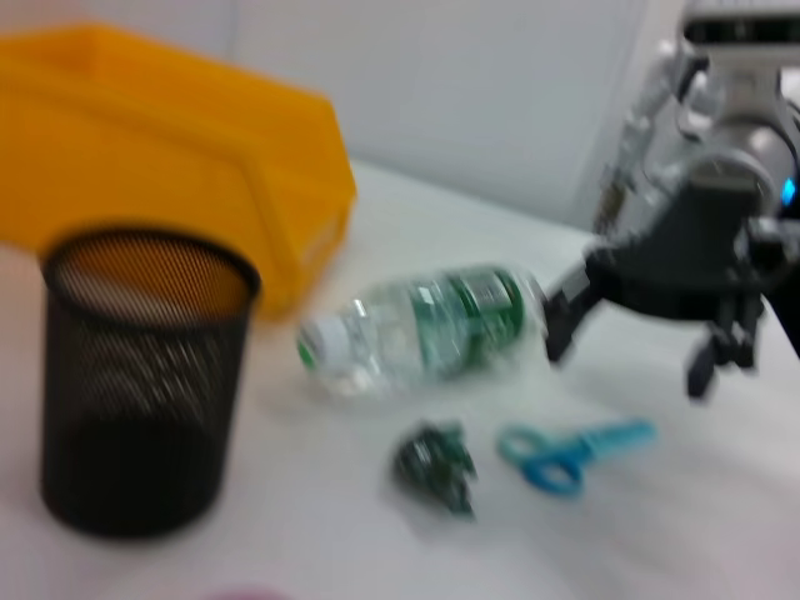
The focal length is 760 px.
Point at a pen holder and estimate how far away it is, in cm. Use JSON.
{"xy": [139, 376], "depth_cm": 27.8}
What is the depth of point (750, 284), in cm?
37.7
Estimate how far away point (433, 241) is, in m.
0.67
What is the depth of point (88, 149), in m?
0.44
